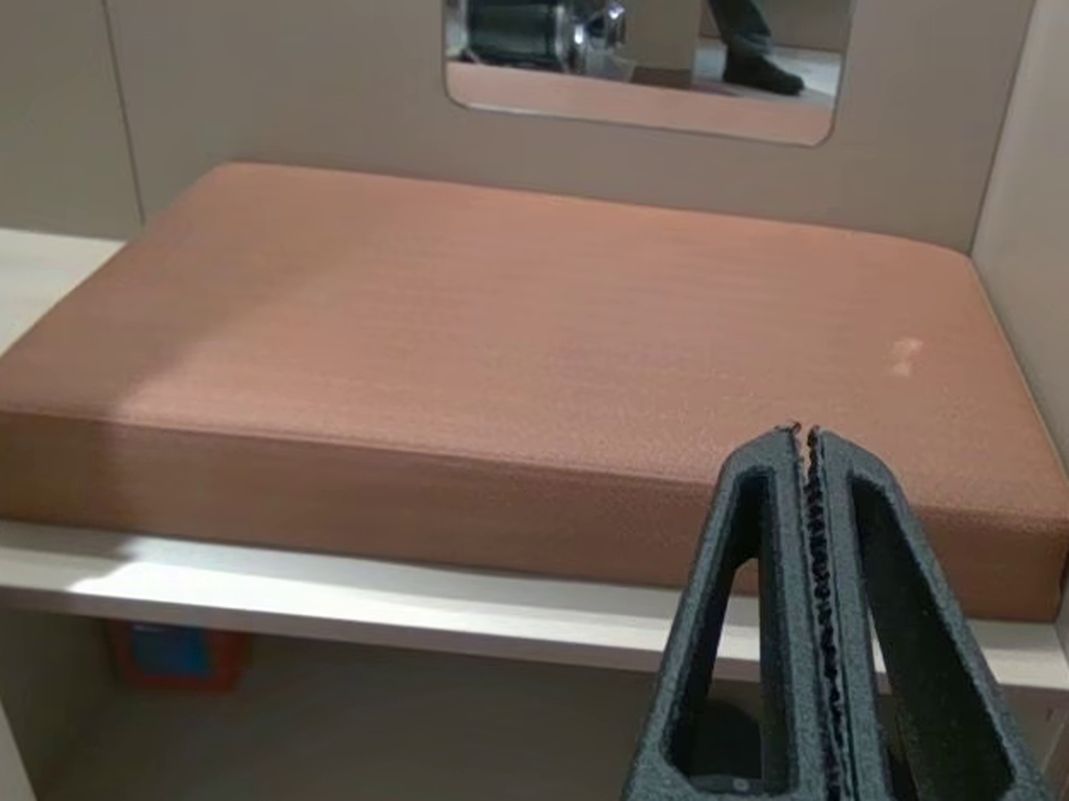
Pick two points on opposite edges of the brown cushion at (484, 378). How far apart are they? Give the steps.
Real size ≈ 66.8 cm
Opposite edges: (27, 331), (1048, 436)
Apparent size = √((1048 − 27)² + (436 − 331)²) = 1026 px
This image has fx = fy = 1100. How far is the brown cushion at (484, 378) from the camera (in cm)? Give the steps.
Depth = focal length × real size ÷ apparent size = 1100 × 66.8 ÷ 1026 = 71.6 cm
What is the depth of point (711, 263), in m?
0.903
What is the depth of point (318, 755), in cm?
99.9
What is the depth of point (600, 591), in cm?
69.3
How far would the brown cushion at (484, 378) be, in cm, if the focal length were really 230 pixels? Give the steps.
Depth = focal length × real size ÷ apparent size = 230 × 66.8 ÷ 1026 = 15.0 cm
